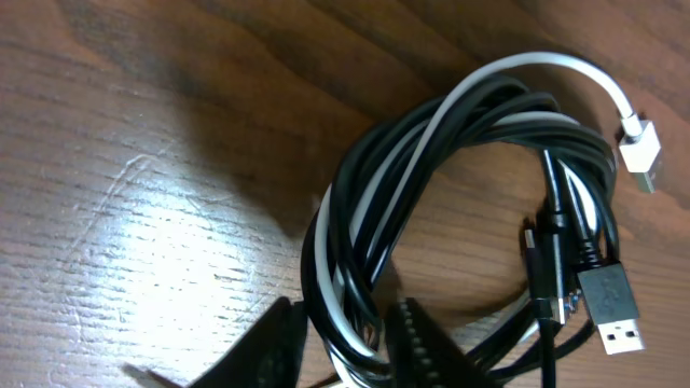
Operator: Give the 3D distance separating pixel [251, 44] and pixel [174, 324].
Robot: It's about 0.090 m.
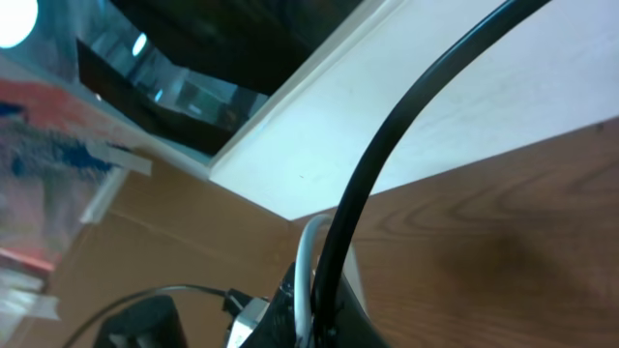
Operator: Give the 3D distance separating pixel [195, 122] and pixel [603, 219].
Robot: It's about 0.943 m.
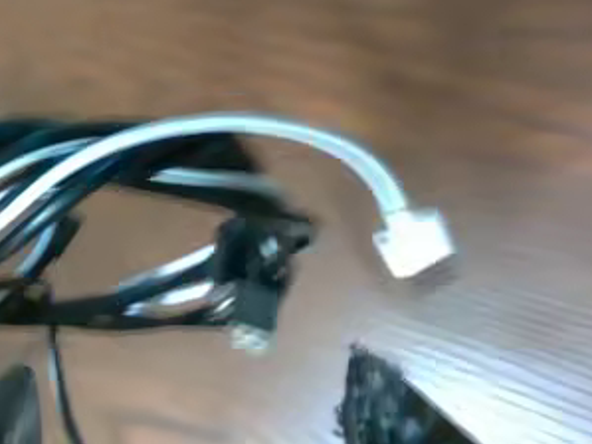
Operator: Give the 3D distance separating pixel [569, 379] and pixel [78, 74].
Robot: It's about 0.354 m.
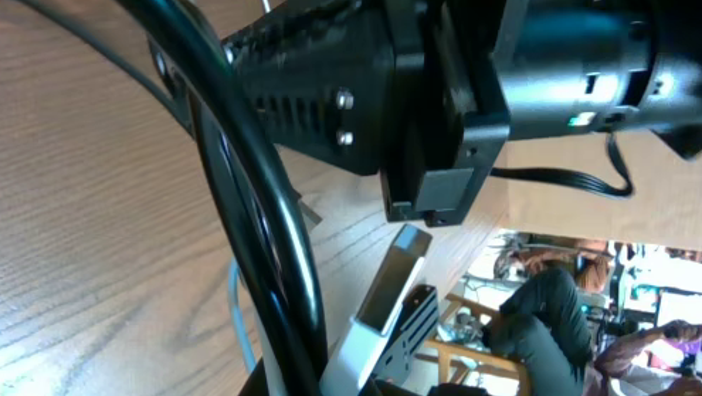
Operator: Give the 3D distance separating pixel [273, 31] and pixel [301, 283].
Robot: It's about 0.110 m.
